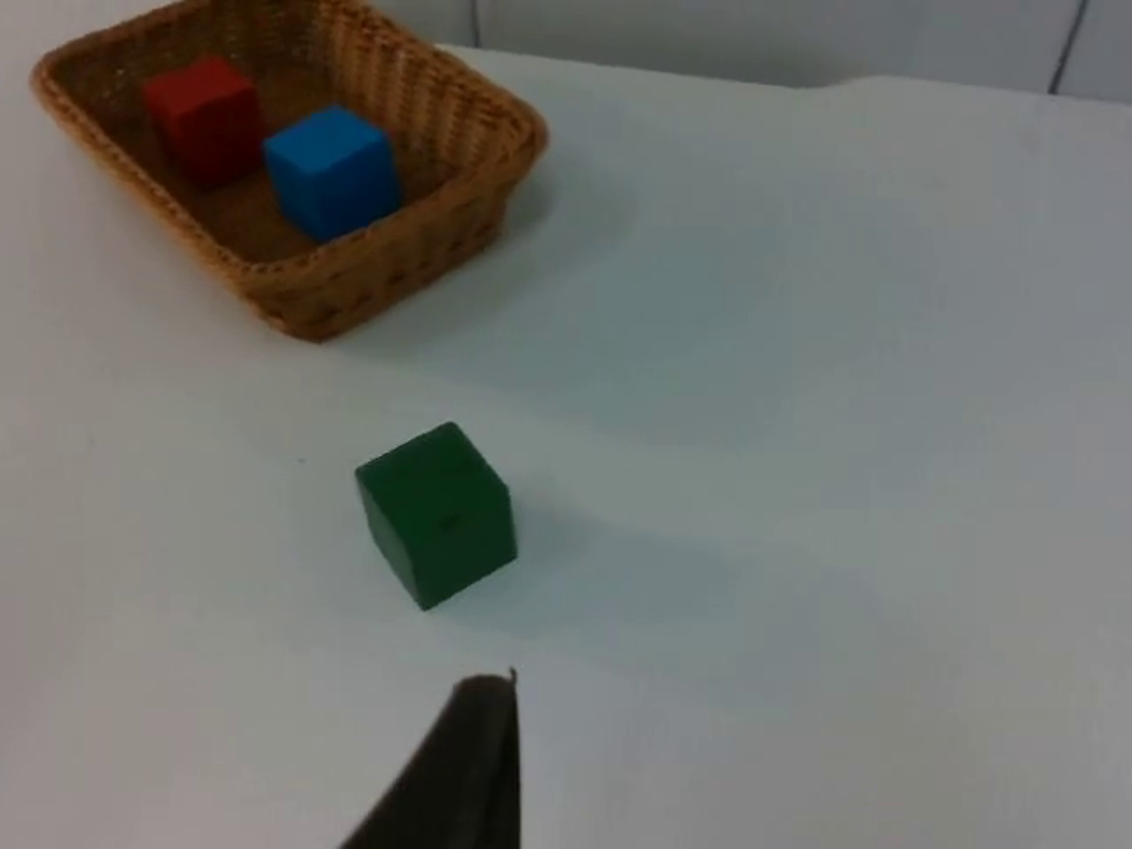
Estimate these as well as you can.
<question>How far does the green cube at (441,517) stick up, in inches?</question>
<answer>2.0</answer>
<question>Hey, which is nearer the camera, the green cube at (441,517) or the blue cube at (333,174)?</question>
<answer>green cube</answer>
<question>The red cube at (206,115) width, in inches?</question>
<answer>2.4</answer>
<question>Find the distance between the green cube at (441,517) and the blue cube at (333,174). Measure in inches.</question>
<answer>9.3</answer>
